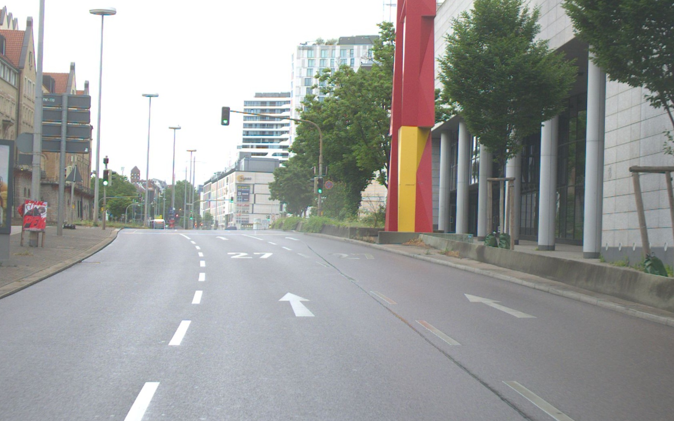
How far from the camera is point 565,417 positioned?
10.0 metres

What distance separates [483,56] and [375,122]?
41.4 metres

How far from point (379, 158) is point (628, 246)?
27022 mm

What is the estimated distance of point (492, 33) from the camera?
37503mm

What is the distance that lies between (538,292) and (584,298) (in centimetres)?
175

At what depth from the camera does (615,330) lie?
56.3 ft

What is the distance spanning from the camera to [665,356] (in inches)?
550

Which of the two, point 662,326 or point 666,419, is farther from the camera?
point 662,326

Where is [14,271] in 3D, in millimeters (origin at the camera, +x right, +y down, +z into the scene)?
(-6141, 1150, 26321)

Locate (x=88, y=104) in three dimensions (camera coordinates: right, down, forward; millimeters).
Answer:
(-9204, -3916, 51281)

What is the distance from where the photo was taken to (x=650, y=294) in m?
20.5

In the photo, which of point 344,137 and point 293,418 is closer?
point 293,418

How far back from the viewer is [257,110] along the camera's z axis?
7203 centimetres

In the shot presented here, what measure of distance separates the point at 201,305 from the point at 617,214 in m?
24.6

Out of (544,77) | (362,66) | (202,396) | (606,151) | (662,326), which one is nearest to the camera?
(202,396)

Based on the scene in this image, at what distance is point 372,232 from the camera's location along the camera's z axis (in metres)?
56.0

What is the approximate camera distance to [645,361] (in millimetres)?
13906

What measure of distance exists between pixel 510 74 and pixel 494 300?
15.6 metres

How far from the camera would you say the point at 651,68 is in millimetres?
21400

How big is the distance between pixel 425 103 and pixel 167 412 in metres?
40.8

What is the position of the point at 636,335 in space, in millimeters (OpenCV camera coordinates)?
(3546, 1471, 16494)

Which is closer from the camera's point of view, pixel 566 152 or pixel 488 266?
pixel 488 266

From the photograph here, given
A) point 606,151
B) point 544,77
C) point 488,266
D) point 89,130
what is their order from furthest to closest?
point 89,130
point 606,151
point 544,77
point 488,266
